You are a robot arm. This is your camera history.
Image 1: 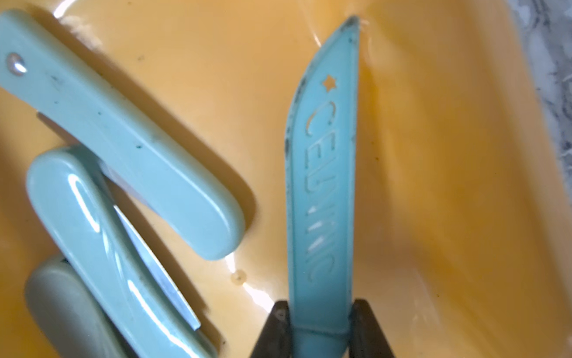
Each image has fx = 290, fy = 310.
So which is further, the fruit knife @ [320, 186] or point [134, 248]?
point [134, 248]
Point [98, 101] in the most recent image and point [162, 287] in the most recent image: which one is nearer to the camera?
point [98, 101] in the most recent image
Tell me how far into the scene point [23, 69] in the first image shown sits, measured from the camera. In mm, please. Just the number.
93
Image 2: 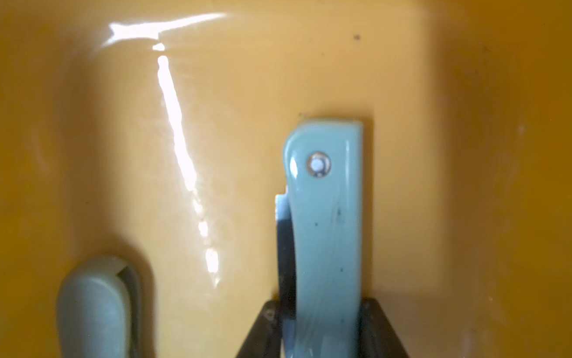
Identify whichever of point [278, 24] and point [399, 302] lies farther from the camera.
point [399, 302]
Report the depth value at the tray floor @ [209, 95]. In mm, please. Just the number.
85
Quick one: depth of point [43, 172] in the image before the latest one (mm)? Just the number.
101
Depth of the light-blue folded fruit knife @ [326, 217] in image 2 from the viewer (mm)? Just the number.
81
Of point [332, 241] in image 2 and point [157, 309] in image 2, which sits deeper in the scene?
point [157, 309] in image 2
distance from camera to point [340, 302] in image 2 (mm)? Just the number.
86
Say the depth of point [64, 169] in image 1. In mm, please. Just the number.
101
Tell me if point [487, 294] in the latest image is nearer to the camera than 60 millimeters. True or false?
False
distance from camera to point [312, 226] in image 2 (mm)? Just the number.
82
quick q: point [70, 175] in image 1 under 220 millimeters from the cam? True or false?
True
